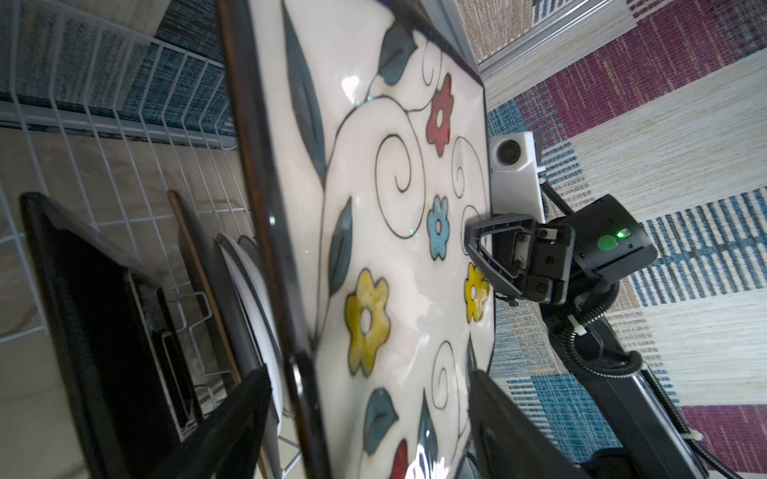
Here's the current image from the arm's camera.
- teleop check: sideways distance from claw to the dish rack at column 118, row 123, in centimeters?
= left by 31.4
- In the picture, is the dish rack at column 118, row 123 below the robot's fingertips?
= no
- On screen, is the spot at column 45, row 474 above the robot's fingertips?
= no
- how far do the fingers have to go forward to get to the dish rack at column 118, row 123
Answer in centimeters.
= 30.5
